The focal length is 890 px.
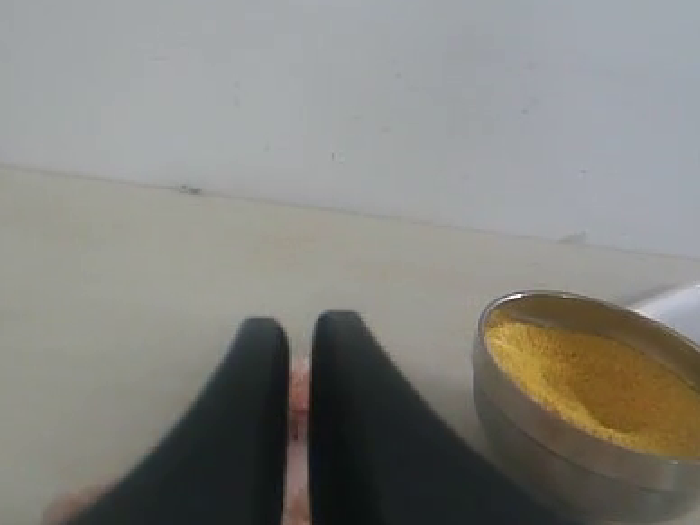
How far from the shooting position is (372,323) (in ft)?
1.897

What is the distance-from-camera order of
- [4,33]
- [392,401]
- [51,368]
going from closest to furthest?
[392,401] < [51,368] < [4,33]

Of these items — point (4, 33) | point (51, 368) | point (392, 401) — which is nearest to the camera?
point (392, 401)

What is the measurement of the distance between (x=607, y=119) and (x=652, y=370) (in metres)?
0.264

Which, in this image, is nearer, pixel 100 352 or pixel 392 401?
pixel 392 401

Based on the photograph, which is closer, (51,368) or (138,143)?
(51,368)

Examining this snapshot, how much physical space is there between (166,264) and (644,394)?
300 millimetres

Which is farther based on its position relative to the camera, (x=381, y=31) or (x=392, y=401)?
(x=381, y=31)

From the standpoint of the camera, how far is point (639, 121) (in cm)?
71.4

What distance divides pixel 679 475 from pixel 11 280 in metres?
0.374

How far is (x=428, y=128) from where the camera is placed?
2.281 ft

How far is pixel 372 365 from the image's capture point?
10.5 cm

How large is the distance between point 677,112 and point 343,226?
279mm

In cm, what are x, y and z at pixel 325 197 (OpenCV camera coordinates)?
(-2.0, -5.2, 71.6)

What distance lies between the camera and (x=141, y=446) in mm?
430

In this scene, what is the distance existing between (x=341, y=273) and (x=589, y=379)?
19.2 centimetres

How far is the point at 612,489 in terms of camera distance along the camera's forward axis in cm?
42.3

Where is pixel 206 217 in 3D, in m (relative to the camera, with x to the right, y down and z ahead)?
(-0.107, -0.034, 0.659)

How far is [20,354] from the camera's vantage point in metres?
0.468

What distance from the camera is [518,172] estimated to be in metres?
0.726

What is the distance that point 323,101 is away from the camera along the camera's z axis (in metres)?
0.671

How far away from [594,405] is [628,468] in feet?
0.265

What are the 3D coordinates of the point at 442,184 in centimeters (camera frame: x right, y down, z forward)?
(7.5, -6.3, 72.4)
